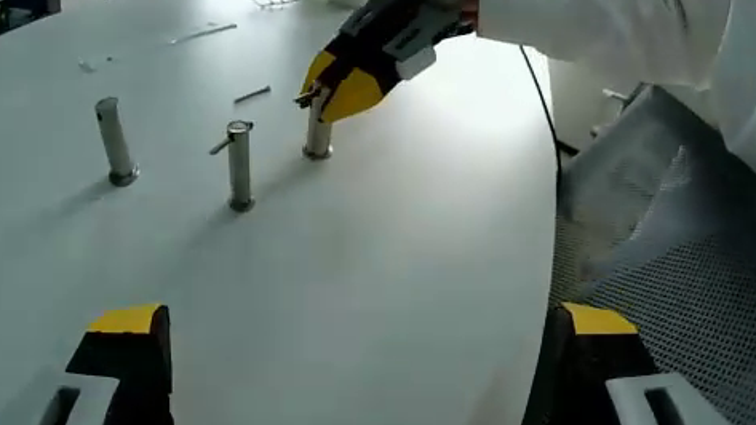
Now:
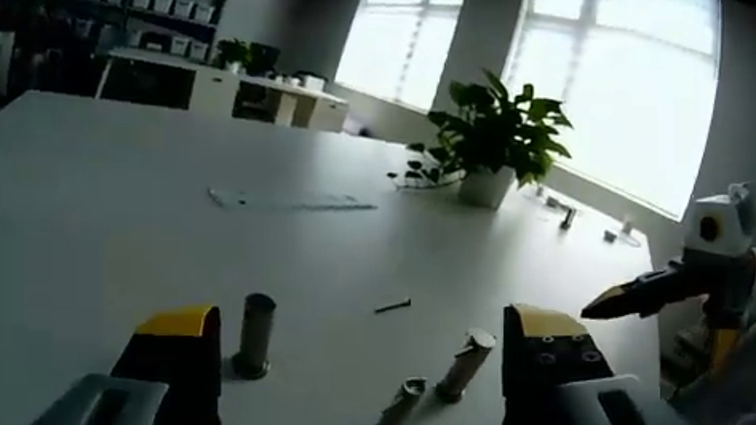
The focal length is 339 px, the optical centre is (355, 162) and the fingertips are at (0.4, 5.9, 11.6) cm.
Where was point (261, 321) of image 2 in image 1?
[111, 122]
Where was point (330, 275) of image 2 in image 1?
[192, 89]
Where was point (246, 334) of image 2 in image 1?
[107, 143]
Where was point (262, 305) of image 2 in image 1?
[108, 109]
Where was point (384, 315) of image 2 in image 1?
[243, 103]
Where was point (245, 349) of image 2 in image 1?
[112, 160]
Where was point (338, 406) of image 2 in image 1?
[201, 185]
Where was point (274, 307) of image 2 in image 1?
[116, 106]
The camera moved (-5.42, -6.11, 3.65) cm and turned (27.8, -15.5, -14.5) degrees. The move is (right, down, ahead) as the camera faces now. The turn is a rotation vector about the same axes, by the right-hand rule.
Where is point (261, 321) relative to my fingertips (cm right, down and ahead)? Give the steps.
Same point in image 1: (111, 122)
Lens distortion: too large to triangulate
Depth ≈ 18.4 cm
Right of the camera ≈ -5.7 cm
Down from the camera ≈ 9.6 cm
Offset = (right, down, depth) − fingertips = (-5.7, 9.6, 18.4) − (0.4, 5.9, 11.6) = (-6.1, 3.7, 6.8) cm
Would closing now pinch that exact spot? no
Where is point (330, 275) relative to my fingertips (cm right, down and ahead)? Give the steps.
Same point in image 1: (192, 89)
Lens distortion: too large to triangulate
Depth ≈ 35.9 cm
Right of the camera ≈ -2.8 cm
Down from the camera ≈ 12.4 cm
Offset = (right, down, depth) − fingertips = (-2.8, 12.4, 35.9) − (0.4, 5.9, 11.6) = (-3.2, 6.5, 24.3) cm
Would closing now pinch that exact spot? no
